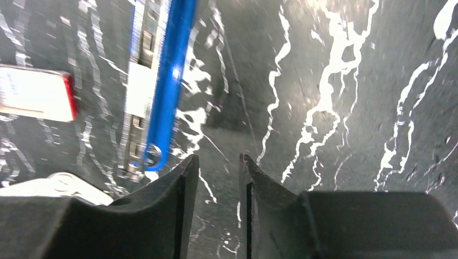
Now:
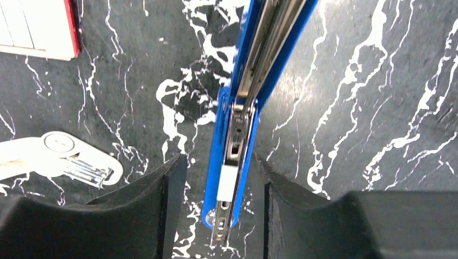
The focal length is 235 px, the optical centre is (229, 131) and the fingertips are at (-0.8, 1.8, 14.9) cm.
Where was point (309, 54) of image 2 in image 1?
[265, 117]
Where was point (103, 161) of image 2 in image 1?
[99, 197]
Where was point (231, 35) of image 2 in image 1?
[195, 102]
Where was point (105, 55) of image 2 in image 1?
[97, 116]
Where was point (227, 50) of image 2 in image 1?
[192, 113]
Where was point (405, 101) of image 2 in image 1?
[367, 159]
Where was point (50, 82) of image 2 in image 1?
[58, 134]
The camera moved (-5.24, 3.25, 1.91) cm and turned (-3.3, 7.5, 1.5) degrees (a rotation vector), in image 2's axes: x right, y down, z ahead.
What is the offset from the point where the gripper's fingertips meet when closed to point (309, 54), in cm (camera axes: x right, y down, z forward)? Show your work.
In image 1: (265, 117)
Lens distortion: small
With the camera's turn undone = (265, 117) rotated by (3.3, -7.5, -1.5) degrees = (234, 103)
Shift in x = 234 - 309 = -75 px
Pixels from centre = 234 - 229 = 5 px
Depth = (focal length × move right - pixels from centre × move ahead) / shift = (235 × (-5.24) - 5 × 1.91) / (-75) = (-1231.4 - 9.55) / (-75) = -1240.95 / (-75) = 16.5 cm
Right of the camera = (x - centre x) × depth / focal length = (309 - 229) × 16.5 / 235 = 5.6 cm
Down from the camera = (y - centre y) × depth / focal length = (54 - 131) × 16.5 / 235 = -5.4 cm
From the fingertips = (right, down, depth) - fingertips = (5.6, -5.4, 16.5) - (-0.8, 1.8, 14.9) = (6.4, -7.2, 1.6) cm
Would the fingertips close on that exact spot? no
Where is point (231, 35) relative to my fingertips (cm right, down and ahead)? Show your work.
In image 1: (195, 102)
Lens distortion: small
With the camera's turn undone = (195, 102) rotated by (3.3, -7.5, -1.5) degrees = (161, 88)
Shift in x = 161 - 231 = -70 px
Pixels from centre = 161 - 229 = -68 px
Depth = (focal length × move right - pixels from centre × move ahead) / shift = (235 × (-5.24) - (-68) × 1.91) / (-70) = (-1231.4 - (-129.88)) / (-70) = -1101.52 / (-70) = 15.7 cm
Right of the camera = (x - centre x) × depth / focal length = (231 - 229) × 15.7 / 235 = 0.1 cm
Down from the camera = (y - centre y) × depth / focal length = (35 - 131) × 15.7 / 235 = -6.4 cm
From the fingertips = (right, down, depth) - fingertips = (0.1, -6.4, 15.7) - (-0.8, 1.8, 14.9) = (0.9, -8.2, 0.8) cm
Would the fingertips close on that exact spot? no
